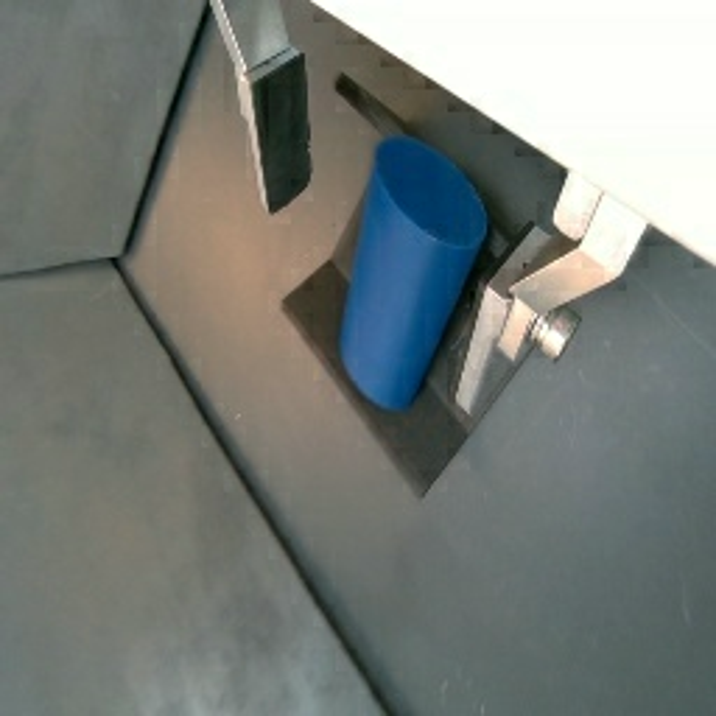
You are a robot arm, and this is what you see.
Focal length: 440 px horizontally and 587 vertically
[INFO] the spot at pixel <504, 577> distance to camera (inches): 10
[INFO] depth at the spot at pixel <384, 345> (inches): 8
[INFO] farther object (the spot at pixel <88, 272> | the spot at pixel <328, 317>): spot at pixel <88, 272>
